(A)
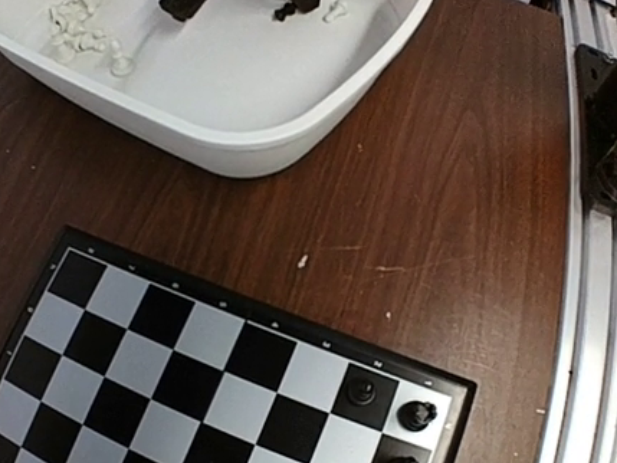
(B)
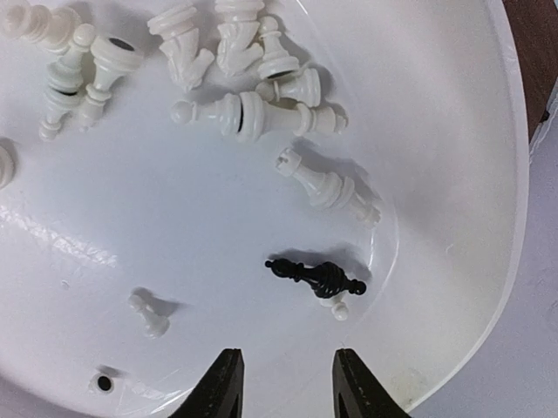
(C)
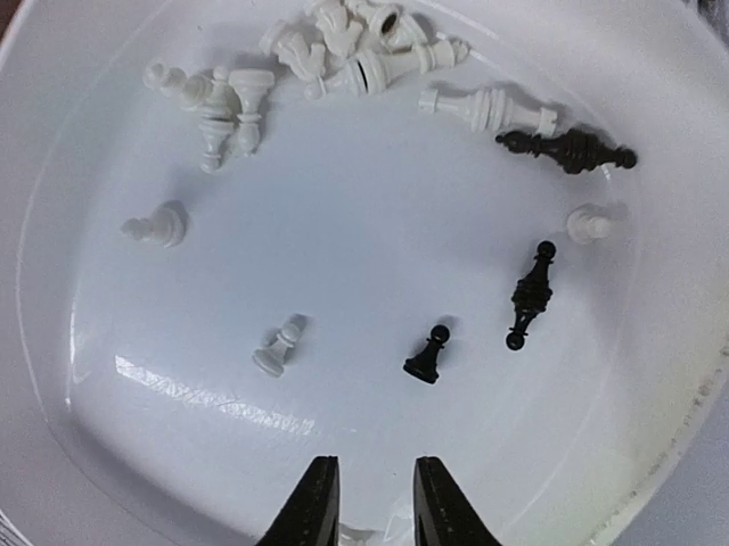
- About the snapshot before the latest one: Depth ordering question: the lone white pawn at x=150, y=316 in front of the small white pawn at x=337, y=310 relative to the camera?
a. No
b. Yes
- b
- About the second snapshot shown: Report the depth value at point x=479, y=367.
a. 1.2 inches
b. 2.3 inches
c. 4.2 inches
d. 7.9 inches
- d
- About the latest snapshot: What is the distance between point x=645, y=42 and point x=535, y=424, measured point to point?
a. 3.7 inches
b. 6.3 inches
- b
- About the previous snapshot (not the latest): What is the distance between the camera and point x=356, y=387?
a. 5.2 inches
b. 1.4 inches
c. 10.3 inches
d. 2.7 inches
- d
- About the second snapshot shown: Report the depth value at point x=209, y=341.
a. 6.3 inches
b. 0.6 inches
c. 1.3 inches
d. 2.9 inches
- a
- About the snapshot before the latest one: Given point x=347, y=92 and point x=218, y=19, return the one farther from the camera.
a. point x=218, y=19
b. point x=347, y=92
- b
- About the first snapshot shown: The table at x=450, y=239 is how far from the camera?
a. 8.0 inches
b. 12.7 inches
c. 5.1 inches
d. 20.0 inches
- b
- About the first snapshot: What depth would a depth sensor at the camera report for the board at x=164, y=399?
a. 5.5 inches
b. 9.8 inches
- b
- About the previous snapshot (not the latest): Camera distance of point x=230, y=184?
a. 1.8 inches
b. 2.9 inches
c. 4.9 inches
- c
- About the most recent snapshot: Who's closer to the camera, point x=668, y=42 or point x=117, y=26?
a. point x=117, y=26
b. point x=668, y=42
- b
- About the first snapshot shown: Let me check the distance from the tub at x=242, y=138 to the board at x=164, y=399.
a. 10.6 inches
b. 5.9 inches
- b
